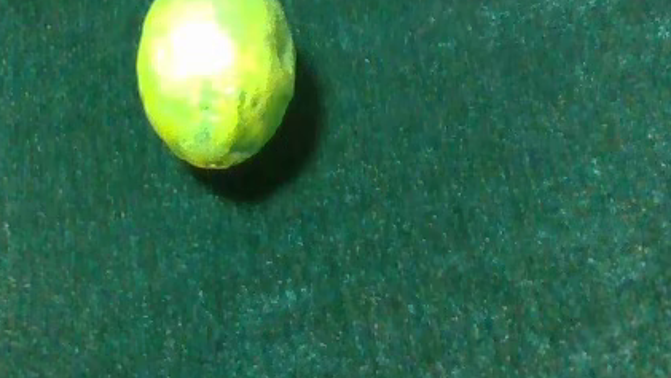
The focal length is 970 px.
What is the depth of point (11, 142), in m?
0.411
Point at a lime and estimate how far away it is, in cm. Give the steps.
Location: (215, 61)
Opposite edges: (137, 66), (294, 66)
Apparent size = 294 - 137 = 157 px
Actual size: about 6.1 cm
Distance from the camera = focal length * actual size / apparent size = 970 * 6.1 / 157 = 37.7 cm
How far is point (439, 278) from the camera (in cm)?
37.9
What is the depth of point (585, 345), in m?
0.366
